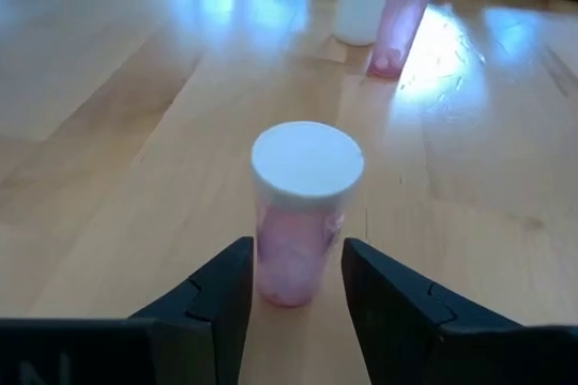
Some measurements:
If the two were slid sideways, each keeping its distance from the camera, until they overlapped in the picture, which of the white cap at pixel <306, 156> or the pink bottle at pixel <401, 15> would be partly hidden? The pink bottle.
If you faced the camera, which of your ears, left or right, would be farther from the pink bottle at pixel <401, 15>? Right.
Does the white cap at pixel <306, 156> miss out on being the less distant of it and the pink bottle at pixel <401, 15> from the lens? No.
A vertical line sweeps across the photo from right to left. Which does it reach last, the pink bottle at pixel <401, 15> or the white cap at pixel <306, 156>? The white cap.
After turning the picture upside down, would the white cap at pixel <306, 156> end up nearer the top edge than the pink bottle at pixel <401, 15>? Yes.
